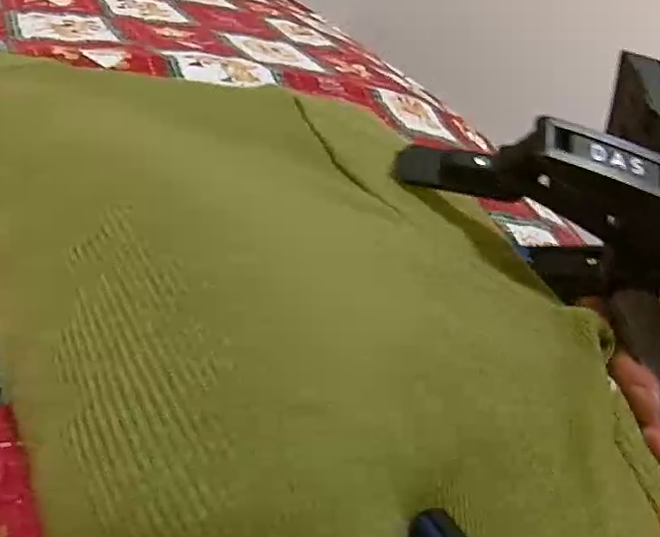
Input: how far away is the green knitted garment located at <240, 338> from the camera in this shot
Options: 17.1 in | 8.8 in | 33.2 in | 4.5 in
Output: 4.5 in
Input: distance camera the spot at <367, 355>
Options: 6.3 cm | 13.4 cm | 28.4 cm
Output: 13.4 cm
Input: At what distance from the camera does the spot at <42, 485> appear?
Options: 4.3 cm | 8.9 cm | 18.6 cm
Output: 8.9 cm
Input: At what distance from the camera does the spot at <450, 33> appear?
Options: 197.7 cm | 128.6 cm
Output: 128.6 cm
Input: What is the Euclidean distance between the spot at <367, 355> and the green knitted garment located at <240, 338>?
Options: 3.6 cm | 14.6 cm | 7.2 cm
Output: 3.6 cm
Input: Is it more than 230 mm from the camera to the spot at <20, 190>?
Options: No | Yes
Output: No
